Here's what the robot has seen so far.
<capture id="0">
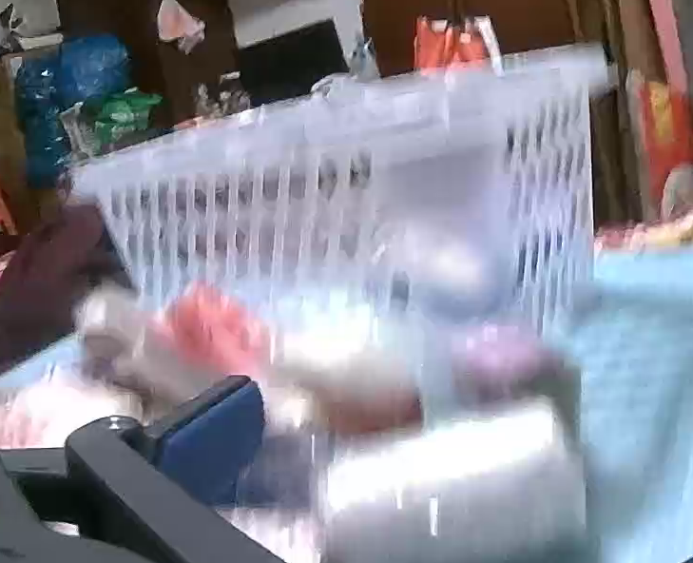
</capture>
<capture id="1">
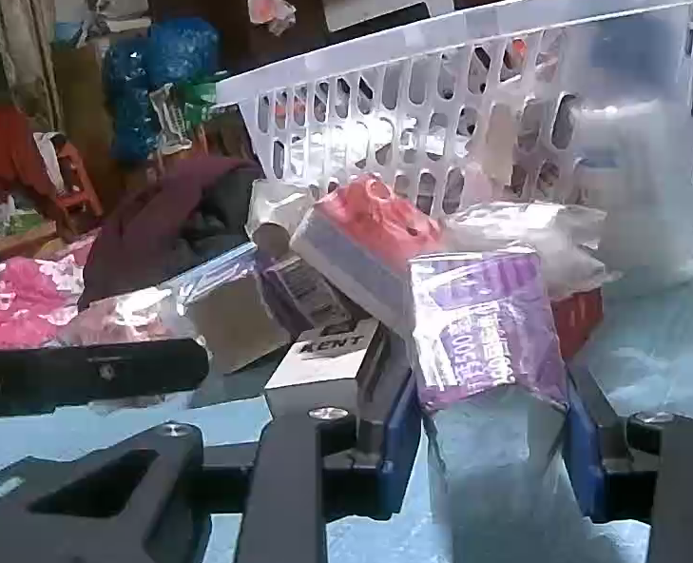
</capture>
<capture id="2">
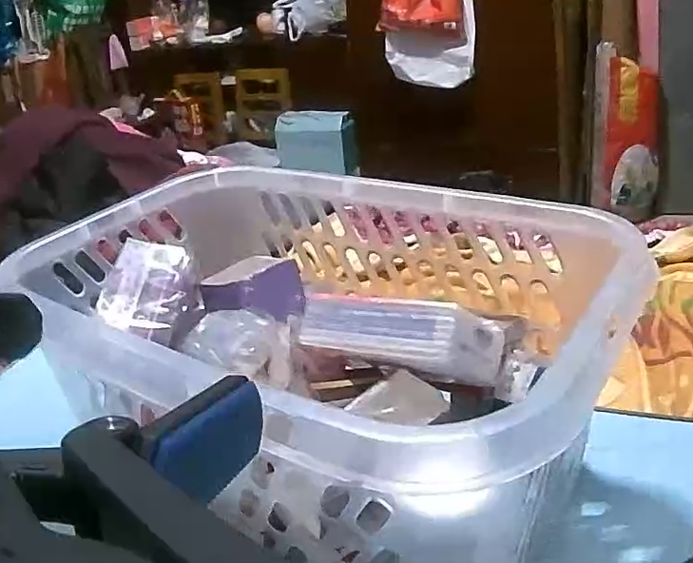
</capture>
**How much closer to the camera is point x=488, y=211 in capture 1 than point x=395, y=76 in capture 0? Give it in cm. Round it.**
239 cm

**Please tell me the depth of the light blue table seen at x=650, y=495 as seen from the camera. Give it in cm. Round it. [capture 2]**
about 32 cm

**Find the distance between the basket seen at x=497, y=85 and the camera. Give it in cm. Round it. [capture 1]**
about 27 cm

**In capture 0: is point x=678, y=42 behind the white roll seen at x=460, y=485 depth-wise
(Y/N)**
Y

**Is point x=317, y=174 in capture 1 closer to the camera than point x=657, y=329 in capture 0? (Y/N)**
N

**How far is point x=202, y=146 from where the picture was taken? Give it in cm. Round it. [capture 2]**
about 285 cm

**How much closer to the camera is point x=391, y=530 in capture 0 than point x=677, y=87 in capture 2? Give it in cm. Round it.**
212 cm

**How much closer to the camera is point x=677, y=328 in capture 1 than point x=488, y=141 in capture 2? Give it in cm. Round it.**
220 cm

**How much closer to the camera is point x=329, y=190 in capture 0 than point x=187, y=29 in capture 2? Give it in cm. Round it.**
274 cm

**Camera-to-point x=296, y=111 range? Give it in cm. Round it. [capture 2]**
about 274 cm

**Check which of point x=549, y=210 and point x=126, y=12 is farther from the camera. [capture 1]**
point x=126, y=12

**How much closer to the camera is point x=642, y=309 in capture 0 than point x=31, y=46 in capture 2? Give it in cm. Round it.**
255 cm

